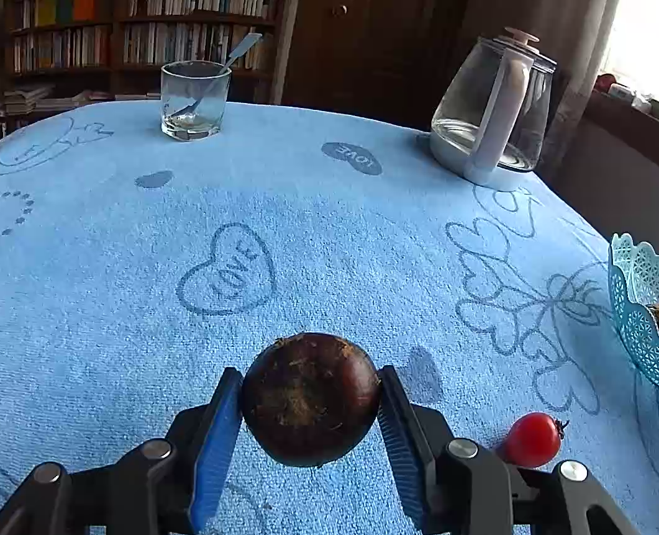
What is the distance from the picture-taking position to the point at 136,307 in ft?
0.615

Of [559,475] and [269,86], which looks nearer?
[559,475]

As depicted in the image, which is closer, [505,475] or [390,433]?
[505,475]

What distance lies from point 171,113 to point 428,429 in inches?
15.54

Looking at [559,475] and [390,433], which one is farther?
[390,433]

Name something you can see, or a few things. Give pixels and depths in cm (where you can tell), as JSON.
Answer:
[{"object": "blue tablecloth", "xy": [127, 316], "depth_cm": 18.1}, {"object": "small red tomato", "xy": [532, 439], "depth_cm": 15.4}, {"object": "dark purple round fruit", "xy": [310, 400], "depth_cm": 10.2}, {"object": "glass cup", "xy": [194, 99]}, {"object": "glass kettle", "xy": [497, 118]}]

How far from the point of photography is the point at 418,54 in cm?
172.1

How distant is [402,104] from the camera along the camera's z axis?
6.210 ft

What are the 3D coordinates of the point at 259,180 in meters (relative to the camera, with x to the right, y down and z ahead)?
(-0.060, -0.076, 0.321)

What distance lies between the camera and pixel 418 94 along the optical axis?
1.845m

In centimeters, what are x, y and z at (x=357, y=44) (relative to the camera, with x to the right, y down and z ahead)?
(15.5, -113.4, 170.4)

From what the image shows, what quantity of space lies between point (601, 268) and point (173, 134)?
496 mm

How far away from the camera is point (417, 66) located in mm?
1760

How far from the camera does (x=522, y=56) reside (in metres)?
0.353

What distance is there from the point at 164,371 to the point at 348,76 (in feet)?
6.418

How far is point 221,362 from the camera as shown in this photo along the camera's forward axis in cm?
17.6

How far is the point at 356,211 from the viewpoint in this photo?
12.29 inches

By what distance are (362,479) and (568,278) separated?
0.289 metres
